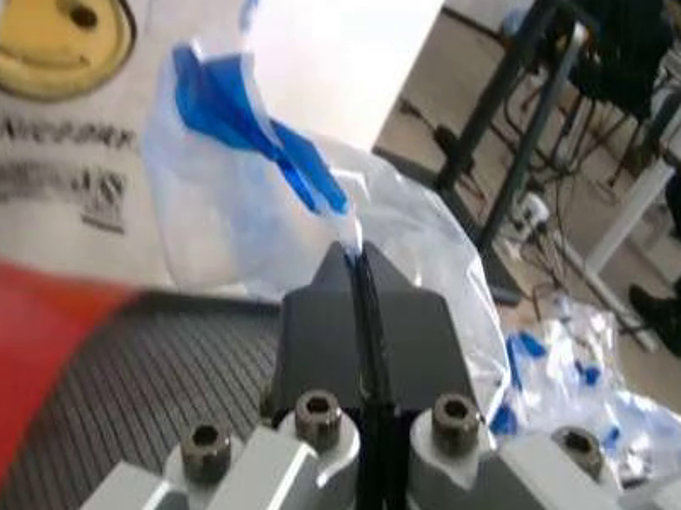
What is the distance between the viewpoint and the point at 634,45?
3.574m

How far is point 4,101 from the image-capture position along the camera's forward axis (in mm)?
373

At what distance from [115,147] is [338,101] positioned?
313 mm

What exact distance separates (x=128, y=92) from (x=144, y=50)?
0.031m

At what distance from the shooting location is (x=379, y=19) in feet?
2.172

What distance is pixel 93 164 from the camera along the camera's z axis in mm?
452

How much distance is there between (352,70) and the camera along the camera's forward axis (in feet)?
2.228

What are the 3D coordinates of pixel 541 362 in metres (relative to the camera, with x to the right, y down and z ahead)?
(0.373, 0.150, 1.047)

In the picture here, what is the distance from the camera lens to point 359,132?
0.766m

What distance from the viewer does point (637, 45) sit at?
3575 millimetres

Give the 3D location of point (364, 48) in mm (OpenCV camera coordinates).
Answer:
(29, -185, 673)

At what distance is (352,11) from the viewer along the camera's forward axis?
61.7cm

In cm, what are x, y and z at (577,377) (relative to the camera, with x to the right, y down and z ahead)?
(47.3, 18.5, 113.0)

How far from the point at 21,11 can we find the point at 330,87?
36.8 cm

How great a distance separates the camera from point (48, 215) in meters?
0.458
